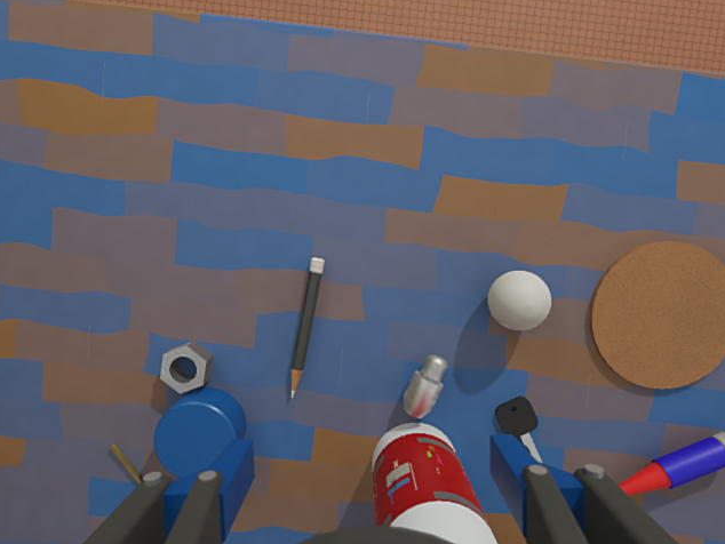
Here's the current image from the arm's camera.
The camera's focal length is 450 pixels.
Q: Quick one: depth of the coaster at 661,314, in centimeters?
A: Approximately 27.9 centimeters.
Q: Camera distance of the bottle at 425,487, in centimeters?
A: Approximately 21.4 centimeters.
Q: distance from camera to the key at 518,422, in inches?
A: Approximately 11.2 inches.
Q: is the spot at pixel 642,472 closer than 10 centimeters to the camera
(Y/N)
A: N.
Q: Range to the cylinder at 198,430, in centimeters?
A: Approximately 25.8 centimeters.
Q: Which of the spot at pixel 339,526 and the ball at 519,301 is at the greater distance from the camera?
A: The spot at pixel 339,526.
